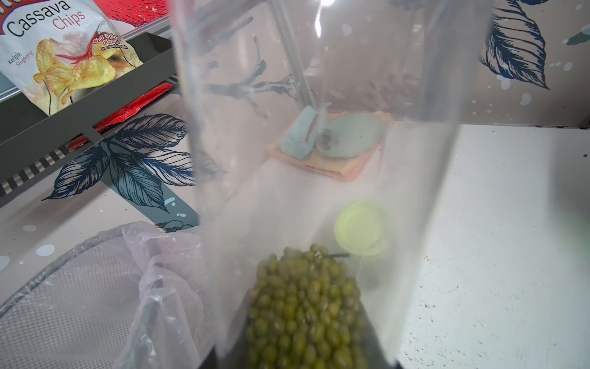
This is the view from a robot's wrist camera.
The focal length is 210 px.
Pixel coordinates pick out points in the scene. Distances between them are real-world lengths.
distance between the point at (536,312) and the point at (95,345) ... 21.8 in.
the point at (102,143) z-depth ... 17.8 in.
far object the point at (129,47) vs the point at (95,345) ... The point at (129,47).
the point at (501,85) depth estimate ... 19.0 in.
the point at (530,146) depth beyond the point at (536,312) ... 5.8 in.
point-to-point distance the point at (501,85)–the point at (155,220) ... 35.8 in.
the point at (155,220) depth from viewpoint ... 21.9 in.
